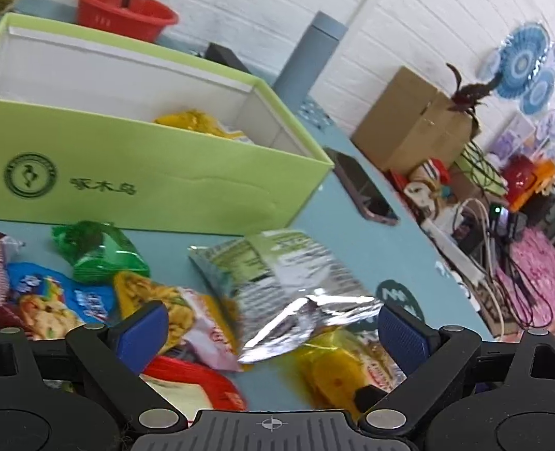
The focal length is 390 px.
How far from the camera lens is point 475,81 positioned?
3.454ft

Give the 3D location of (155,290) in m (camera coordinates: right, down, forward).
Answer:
(-0.070, 0.038, 0.214)

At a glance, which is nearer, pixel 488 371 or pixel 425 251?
pixel 488 371

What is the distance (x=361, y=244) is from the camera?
45.2 cm

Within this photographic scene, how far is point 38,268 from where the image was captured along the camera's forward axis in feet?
0.62

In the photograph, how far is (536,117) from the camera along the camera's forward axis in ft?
4.33

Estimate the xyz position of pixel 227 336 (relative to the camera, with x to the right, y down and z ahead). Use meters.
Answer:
(-0.029, 0.064, 0.214)

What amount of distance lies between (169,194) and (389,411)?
9.15 inches

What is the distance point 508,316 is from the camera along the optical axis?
78.0cm

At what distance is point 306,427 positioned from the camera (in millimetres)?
59

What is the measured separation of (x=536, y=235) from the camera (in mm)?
1743

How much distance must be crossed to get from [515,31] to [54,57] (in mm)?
1260

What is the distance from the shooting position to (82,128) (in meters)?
0.20

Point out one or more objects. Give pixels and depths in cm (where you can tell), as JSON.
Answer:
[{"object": "red basin", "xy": [124, 11]}, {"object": "phone", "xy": [365, 191], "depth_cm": 55.3}, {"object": "open green box", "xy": [145, 180], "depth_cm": 24.8}, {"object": "silver foil packet", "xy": [295, 290]}, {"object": "yellow snack packet", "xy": [195, 123]}]

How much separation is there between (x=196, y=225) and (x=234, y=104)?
6.95 inches

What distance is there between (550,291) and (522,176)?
0.54 m

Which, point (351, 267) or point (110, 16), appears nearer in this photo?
point (351, 267)

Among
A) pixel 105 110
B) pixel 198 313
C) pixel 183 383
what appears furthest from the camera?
pixel 105 110
